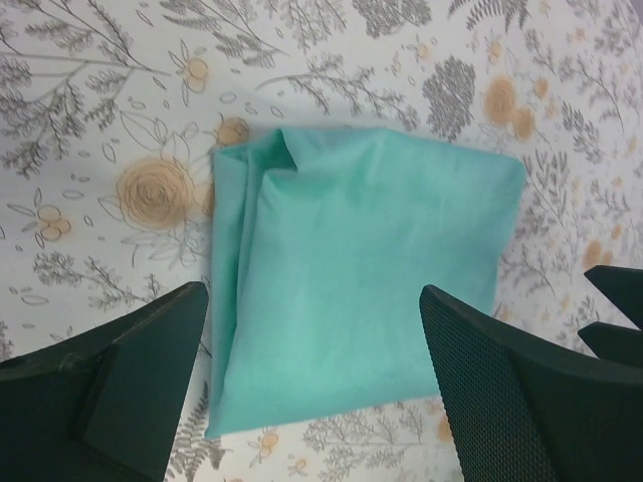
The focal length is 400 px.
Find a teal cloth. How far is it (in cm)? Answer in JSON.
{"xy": [338, 221], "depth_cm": 24.8}
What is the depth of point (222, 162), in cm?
21.9
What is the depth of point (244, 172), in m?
0.217
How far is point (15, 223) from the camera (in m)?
0.188
